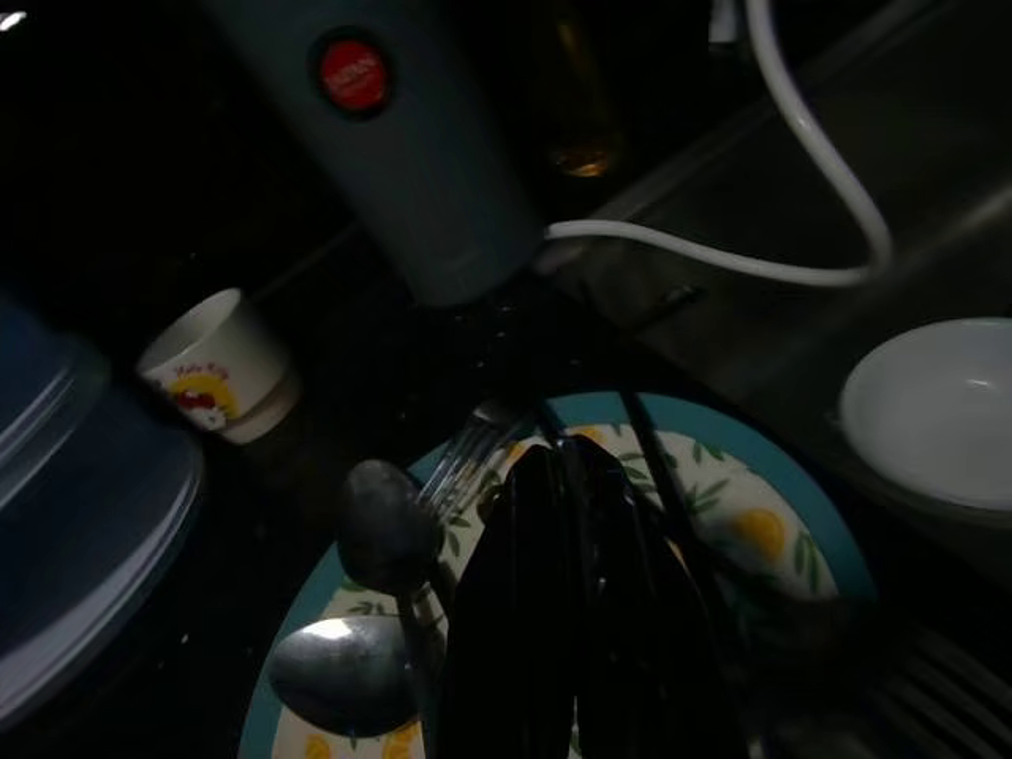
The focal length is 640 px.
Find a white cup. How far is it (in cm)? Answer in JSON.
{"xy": [214, 366], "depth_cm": 40.2}
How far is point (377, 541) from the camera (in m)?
0.269
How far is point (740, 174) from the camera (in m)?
0.477
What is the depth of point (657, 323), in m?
0.478
